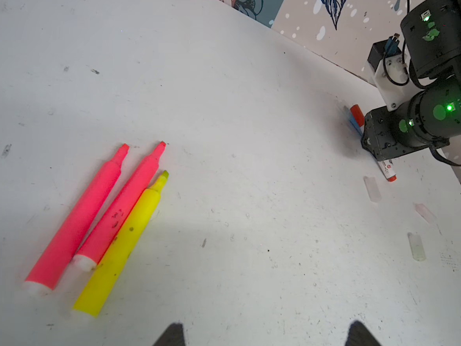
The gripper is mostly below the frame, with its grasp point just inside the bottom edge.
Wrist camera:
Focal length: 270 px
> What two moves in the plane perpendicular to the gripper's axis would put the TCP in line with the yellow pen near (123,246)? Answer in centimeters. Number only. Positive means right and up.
(-9.8, -3.5)
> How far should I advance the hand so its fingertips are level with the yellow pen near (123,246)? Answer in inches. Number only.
3.5
